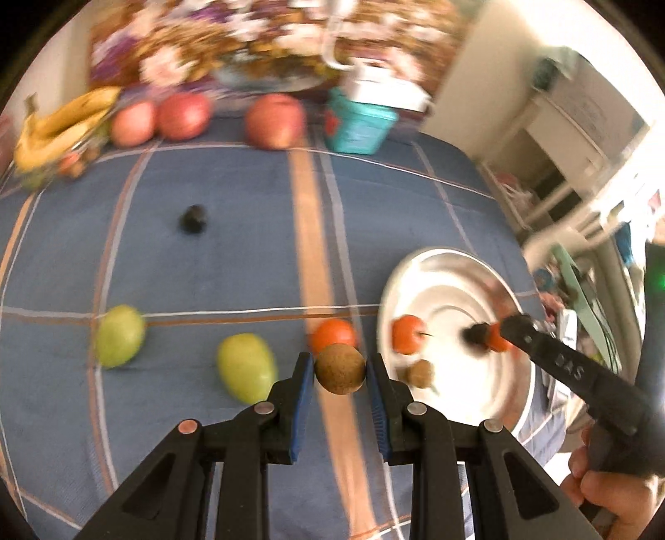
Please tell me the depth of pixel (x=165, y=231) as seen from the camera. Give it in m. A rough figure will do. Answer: I'd estimate 0.20 m.
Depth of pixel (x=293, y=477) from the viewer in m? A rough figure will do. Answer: 0.16 m, roughly.
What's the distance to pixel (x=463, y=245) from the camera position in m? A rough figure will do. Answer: Around 0.33 m.
